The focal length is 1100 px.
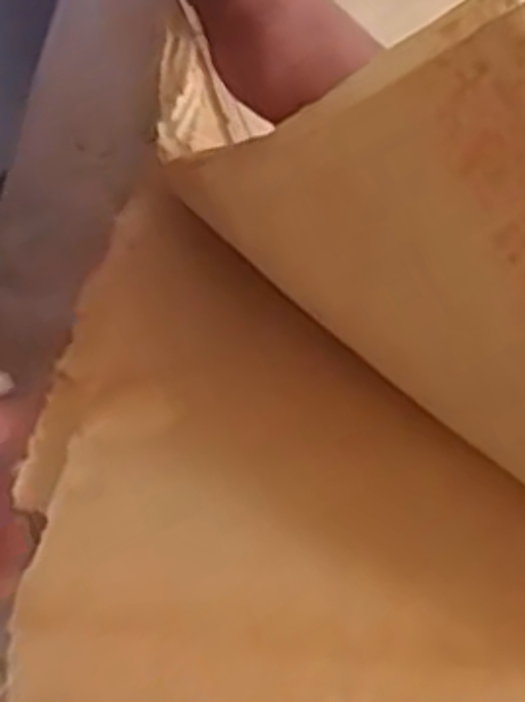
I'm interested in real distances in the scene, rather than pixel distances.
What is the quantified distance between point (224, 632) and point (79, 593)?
0.058 meters

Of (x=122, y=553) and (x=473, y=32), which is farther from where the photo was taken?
(x=122, y=553)

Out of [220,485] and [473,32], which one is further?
[220,485]

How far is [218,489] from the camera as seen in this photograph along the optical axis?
0.471m

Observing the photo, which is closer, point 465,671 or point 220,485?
point 465,671

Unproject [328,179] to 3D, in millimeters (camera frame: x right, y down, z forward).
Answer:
(25, -65, 413)

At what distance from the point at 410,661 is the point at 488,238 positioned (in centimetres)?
16.6

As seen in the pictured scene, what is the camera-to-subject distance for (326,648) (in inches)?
16.93

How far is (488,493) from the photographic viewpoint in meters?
0.482

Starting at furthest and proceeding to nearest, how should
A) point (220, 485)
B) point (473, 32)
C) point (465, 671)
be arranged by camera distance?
point (220, 485)
point (465, 671)
point (473, 32)

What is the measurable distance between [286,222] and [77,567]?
15.8cm

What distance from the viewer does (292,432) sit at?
1.630 ft

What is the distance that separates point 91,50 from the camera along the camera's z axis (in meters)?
0.819

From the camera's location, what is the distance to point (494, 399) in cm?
43.3

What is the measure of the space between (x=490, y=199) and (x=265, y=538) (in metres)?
0.174

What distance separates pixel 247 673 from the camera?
42.5 centimetres

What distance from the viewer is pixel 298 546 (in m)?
0.458

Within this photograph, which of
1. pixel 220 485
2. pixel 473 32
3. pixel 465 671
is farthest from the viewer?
pixel 220 485

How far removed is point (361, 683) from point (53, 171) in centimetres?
45.1

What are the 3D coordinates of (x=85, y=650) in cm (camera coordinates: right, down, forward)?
(-6.4, 10.9, 42.9)

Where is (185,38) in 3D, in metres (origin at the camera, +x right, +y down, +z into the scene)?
(-0.051, -0.208, 0.723)

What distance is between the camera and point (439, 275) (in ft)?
1.314

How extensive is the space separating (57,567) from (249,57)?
219 millimetres
